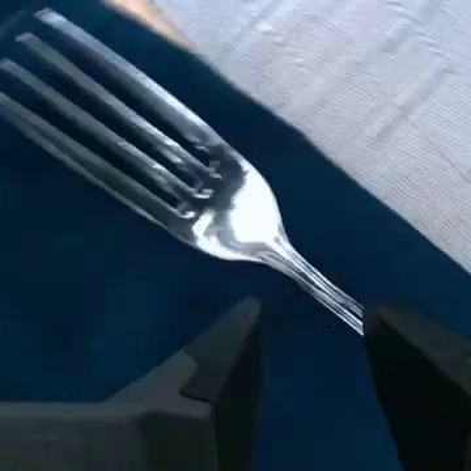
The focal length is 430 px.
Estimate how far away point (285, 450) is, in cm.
12.2
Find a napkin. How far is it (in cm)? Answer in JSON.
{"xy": [55, 293], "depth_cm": 11.4}
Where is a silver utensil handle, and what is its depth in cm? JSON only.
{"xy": [285, 259], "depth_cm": 12.0}
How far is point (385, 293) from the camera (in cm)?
12.4
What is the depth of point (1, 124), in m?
0.112
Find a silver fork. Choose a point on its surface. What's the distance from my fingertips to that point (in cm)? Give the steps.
Where the fingertips would meet: at (314, 313), depth ≈ 11.0 cm
Silver fork: at (221, 216), depth ≈ 11.7 cm
Ahead = object depth - fingertip depth = 11.7 - 11.0 = 0.7 cm
Right of the fingertips ≈ -2.5 cm
Down from the fingertips ≈ -2.5 cm
Total distance = sqrt(ahead^2 + right^2 + down^2) = sqrt(0.7^2 + (-2.5)^2 + (-2.5)^2) = 3.6 cm
